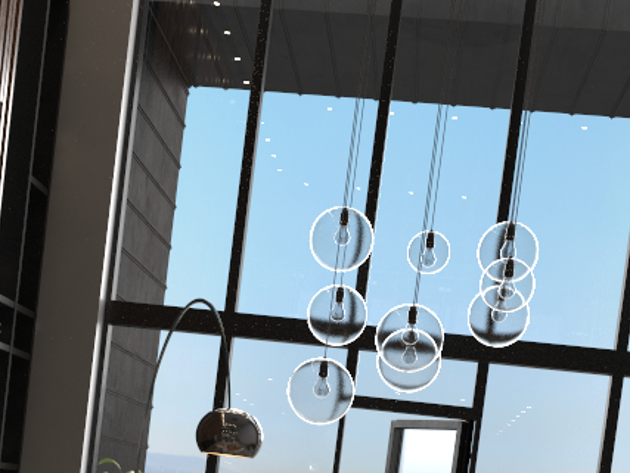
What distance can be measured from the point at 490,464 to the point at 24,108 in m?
3.79

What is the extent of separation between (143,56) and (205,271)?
60.1 inches

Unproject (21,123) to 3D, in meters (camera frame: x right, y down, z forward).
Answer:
(-1.86, -0.71, 8.50)

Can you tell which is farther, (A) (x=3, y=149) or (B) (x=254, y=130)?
(B) (x=254, y=130)

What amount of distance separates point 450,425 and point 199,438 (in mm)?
3117

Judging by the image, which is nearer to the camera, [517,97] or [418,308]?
[418,308]

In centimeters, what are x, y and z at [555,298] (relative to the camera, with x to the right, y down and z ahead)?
(157, 42, 879)

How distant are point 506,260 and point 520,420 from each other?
4172 millimetres

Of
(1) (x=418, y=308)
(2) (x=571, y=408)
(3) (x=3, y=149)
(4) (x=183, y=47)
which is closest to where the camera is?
(1) (x=418, y=308)

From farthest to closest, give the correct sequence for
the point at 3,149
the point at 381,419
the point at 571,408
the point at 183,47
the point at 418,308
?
1. the point at 381,419
2. the point at 183,47
3. the point at 571,408
4. the point at 3,149
5. the point at 418,308

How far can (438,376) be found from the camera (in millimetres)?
8733

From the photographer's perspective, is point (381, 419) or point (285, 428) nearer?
point (285, 428)

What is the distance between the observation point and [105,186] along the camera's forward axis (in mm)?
8885

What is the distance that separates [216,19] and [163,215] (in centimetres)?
135

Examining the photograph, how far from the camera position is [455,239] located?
891cm

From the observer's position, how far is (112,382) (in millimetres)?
8887

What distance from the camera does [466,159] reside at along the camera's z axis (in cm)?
901

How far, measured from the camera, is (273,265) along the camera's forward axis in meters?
8.97

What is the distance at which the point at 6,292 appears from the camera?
326 inches

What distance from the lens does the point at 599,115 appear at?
9006 millimetres

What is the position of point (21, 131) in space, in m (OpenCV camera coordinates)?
(-1.86, -0.65, 8.49)

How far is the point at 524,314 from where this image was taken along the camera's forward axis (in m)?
5.17

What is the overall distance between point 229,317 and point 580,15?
2974mm
